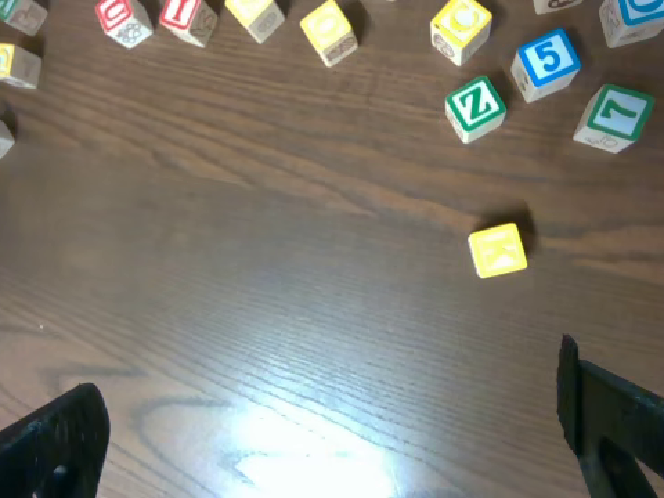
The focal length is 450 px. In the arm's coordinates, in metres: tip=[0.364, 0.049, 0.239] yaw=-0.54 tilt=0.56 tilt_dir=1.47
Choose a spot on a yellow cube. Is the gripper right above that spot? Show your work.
Yellow cube: at (495, 242)
Spot straight below the gripper: (408, 319)
Gap right in the picture ≈ 0.059 m
Gap up in the picture ≈ 0.054 m
Picture right, in the arm's axes = (cos(yaw), sin(yaw)) = (cos(-0.54), sin(-0.54)) = (0.858, -0.514)
Picture up, in the arm's axes = (-sin(yaw), cos(yaw)) = (0.514, 0.858)
Move = gap right × picture right + gap up × picture up = 0.059 × (0.858, -0.514) + 0.054 × (0.514, 0.858) = (0.078, 0.016) m
Goal = tip + move = (0.364, 0.049) + (0.078, 0.016) = (0.442, 0.065) m
Length of the move = √(0.078² + 0.016²) = 0.080 m
Lined up (within 0.02 m)? 0.080 ≥ 0.02, so no
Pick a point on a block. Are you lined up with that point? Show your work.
Block: at (619, 108)
Spot straight below the gripper: (408, 319)
Gap right in the picture ≈ 0.132 m
Gap up in the picture ≈ 0.135 m
Picture right, in the arm's axes = (cos(yaw), sin(yaw)) = (cos(-0.54), sin(-0.54)) = (0.858, -0.514)
Picture up, in the arm's axes = (-sin(yaw), cos(yaw)) = (0.514, 0.858)
Move = gap right × picture right + gap up × picture up = 0.132 × (0.858, -0.514) + 0.135 × (0.514, 0.858) = (0.183, 0.048) m
Goal = tip + move = (0.364, 0.049) + (0.183, 0.048) = (0.547, 0.097) m
Length of the move = √(0.183² + 0.048²) = 0.189 m
Lined up (within 0.02 m)? 0.189 ≥ 0.02, so no
